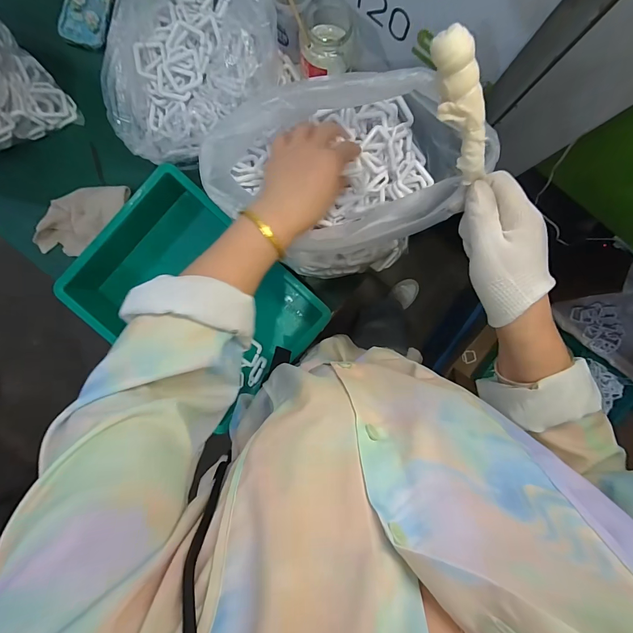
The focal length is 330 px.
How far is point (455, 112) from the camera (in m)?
0.23
